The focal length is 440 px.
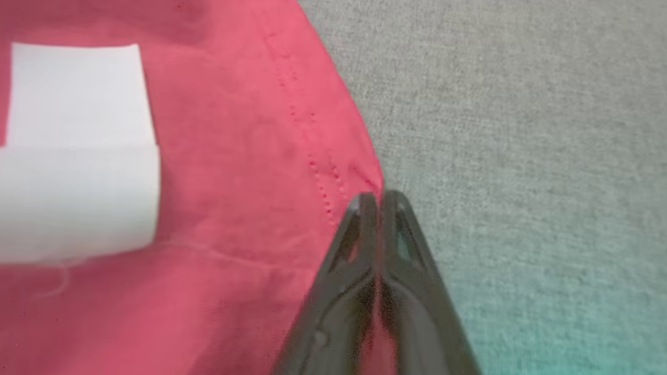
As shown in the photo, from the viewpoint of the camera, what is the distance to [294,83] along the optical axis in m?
0.122

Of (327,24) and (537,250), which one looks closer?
(537,250)

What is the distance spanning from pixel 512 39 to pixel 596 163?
54 mm

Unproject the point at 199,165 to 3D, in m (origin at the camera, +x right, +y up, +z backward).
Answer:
(-0.029, 0.005, -0.100)

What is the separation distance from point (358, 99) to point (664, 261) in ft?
0.276

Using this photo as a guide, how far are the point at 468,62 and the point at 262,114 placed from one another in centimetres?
6.5

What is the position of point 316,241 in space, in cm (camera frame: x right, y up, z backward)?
(-0.4, -1.1, -9.4)

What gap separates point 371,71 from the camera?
0.423 feet

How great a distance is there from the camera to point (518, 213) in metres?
0.100

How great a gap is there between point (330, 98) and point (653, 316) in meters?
0.091

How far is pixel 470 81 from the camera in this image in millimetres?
126

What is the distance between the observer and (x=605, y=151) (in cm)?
11.0

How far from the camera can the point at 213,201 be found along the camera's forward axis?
3.74 inches

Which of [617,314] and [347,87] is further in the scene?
[347,87]

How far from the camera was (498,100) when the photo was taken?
12.1 centimetres

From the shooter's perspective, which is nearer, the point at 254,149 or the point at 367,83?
the point at 254,149

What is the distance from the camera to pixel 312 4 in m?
0.151

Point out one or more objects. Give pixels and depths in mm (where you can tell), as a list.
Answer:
- red hem [301,108]: 117 mm
- curled white label [70,153]
